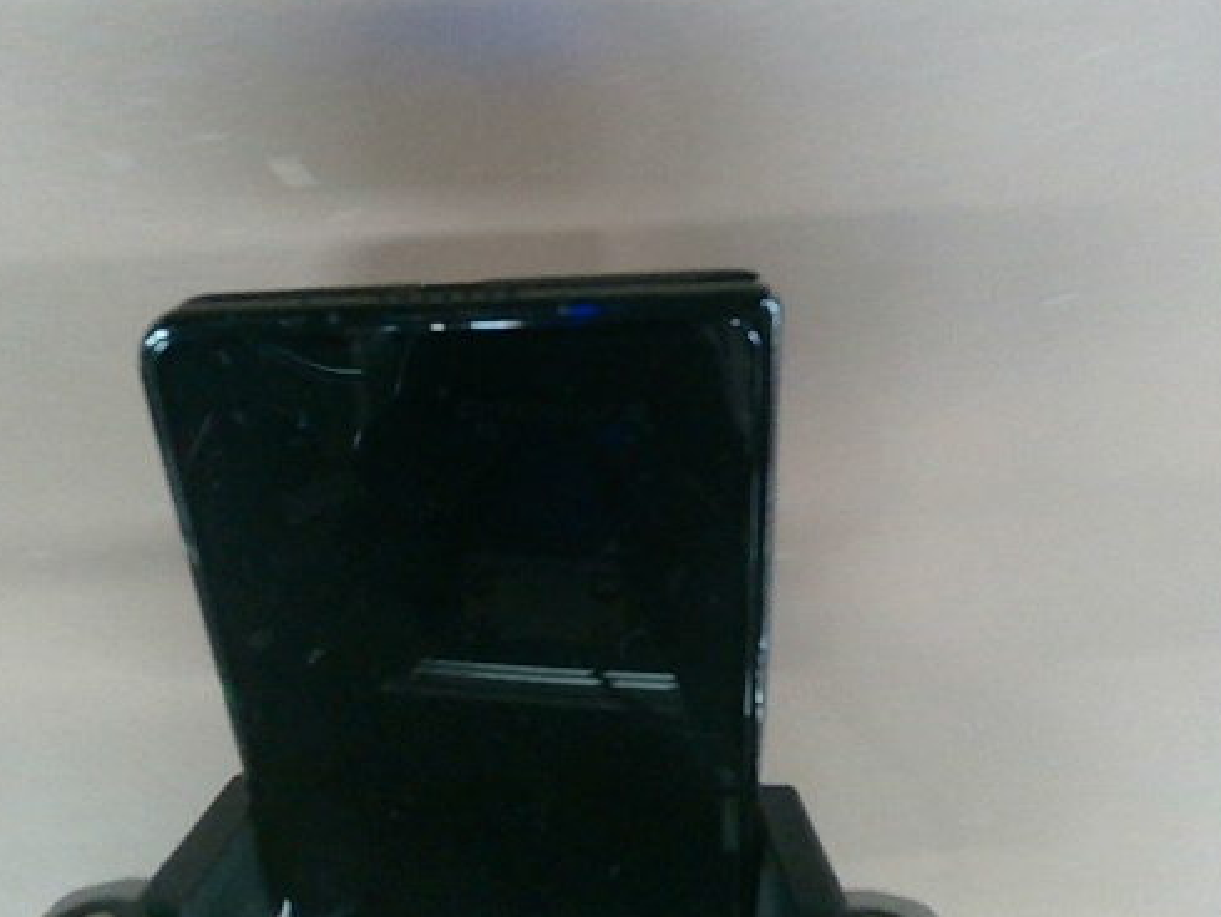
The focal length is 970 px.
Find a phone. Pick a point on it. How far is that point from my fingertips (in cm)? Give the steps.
Where the fingertips would meet: at (523, 818), depth ~ 16.4 cm
Phone: at (472, 507), depth ~ 11.0 cm
Forward = object depth - fingertip depth = 11.0 - 16.4 = -5.4 cm
Right of the fingertips ~ -0.2 cm
Down from the fingertips ~ -5.5 cm
Distance = sqrt(forward**2 + right**2 + down**2) = sqrt((-5.4)**2 + (-0.2)**2 + (-5.5)**2) = 7.7 cm
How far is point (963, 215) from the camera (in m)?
0.16
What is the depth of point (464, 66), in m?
0.15
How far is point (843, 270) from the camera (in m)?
0.17
